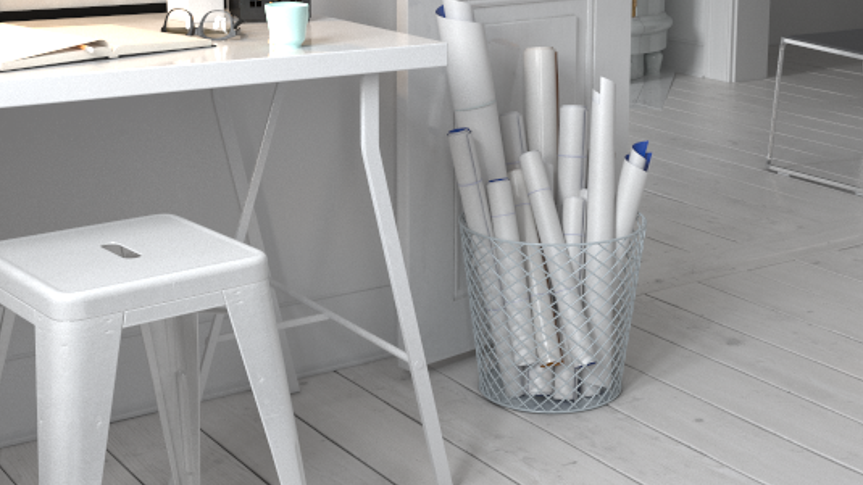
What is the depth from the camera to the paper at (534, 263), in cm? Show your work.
Edge pixels: (510, 169), (555, 383)
True size parallel to the image plane ≈ 43.2 cm
Apparent size = √((555 - 510)² + (383 - 169)²) = 219 px
Focal length ≈ 1430 px
Distance = focal length × true size / apparent size = 1430 × 43.2 / 219 = 282.1 cm
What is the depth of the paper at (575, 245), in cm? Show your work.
Edge pixels: (572, 196), (569, 399)
True size parallel to the image plane ≈ 40.8 cm
Apparent size = √((572 - 569)² + (399 - 196)²) = 203 px
Distance = focal length × true size / apparent size = 1430 × 40.8 / 203 = 287.4 cm
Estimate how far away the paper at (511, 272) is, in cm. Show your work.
Edge pixels: (497, 178), (526, 366)
True size parallel to the image plane ≈ 36.9 cm
Apparent size = √((526 - 497)² + (366 - 178)²) = 190 px
Distance = focal length × true size / apparent size = 1430 × 36.9 / 190 = 277.7 cm
